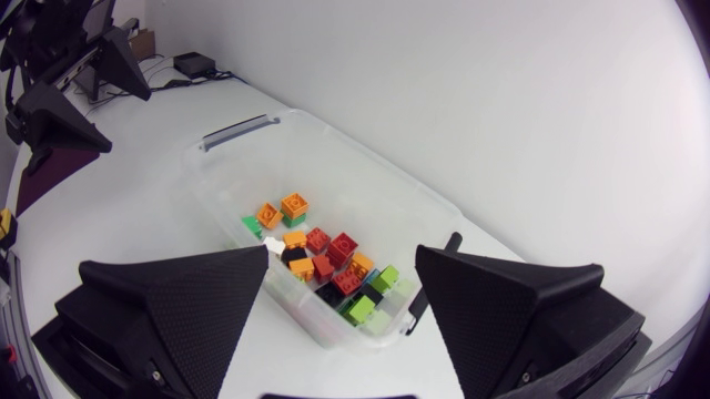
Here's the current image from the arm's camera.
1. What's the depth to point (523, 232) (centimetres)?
45.9 centimetres
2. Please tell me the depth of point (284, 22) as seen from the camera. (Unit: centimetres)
59.9 centimetres
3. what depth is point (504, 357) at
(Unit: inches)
1.7 inches
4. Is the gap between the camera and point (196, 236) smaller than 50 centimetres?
yep
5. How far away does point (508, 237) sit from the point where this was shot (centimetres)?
48.8 centimetres
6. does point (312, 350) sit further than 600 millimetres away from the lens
nope
